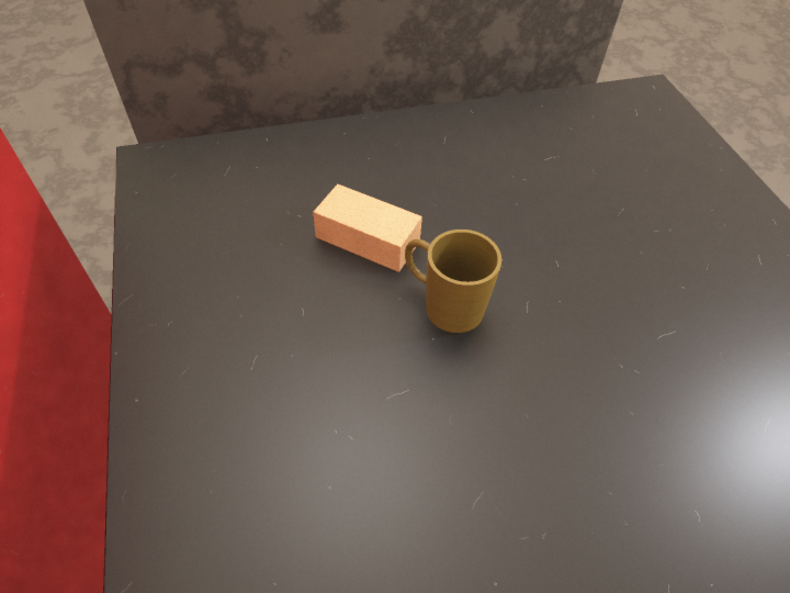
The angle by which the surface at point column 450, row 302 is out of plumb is 3°.
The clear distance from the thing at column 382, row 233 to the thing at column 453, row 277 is 1.3 centimetres.
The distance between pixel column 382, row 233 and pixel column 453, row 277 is 11.4 centimetres.
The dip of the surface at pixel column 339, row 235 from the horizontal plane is 90°.
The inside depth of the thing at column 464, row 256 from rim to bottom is 10.5 centimetres.
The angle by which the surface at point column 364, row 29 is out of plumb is 0°.
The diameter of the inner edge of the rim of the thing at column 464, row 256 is 8.0 centimetres.
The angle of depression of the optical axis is 52°.
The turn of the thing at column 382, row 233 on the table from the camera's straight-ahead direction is 65°.
